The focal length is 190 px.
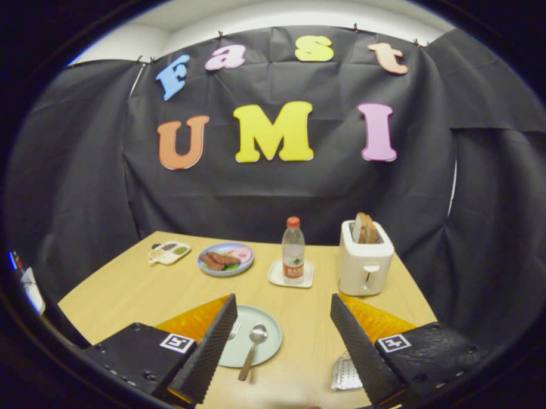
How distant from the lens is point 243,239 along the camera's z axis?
3.034ft

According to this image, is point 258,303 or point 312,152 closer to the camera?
point 258,303

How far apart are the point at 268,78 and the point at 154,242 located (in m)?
1.05

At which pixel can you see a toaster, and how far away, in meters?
(364,259), 0.386 meters

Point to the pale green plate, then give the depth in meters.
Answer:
(264, 351), 0.275 meters

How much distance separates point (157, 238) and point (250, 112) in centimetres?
83.4

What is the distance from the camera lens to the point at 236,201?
883 mm

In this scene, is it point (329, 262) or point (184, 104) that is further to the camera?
point (184, 104)

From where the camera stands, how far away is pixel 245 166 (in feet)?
2.74

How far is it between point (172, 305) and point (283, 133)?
0.83 meters

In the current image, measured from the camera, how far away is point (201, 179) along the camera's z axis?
883mm

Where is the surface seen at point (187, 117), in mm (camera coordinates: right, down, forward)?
(-447, -513, 814)

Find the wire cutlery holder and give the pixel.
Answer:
(346,372)

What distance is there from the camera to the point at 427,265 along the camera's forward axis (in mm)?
719

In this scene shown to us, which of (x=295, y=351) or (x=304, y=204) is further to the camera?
(x=304, y=204)

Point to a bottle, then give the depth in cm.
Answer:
[293, 251], 47.4 cm

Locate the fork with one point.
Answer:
(234, 330)

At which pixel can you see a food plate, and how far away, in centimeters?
(225, 259), 61.8 centimeters

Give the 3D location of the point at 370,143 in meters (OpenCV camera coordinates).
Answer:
(0.407, -0.302, 0.705)

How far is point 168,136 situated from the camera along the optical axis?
850 mm

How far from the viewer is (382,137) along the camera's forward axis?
683 millimetres

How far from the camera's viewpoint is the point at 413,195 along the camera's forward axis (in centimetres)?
70.6

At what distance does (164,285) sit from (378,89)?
1229 mm
